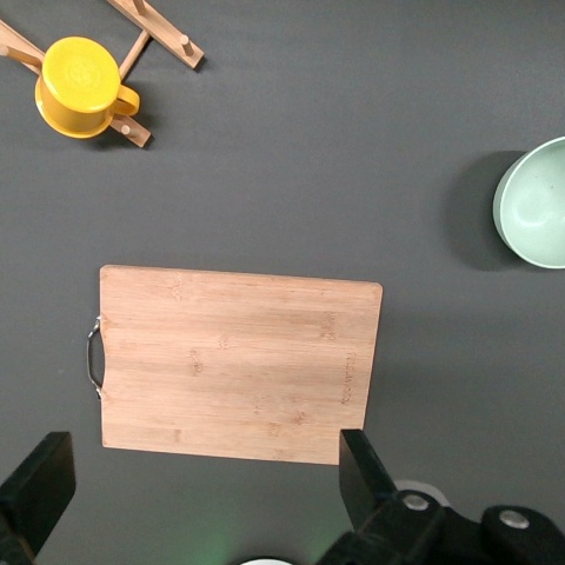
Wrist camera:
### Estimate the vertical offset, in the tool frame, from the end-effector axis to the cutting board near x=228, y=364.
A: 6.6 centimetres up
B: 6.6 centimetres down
B

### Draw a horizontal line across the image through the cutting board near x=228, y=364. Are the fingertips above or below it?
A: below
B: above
A

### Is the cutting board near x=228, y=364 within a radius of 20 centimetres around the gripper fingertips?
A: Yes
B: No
B

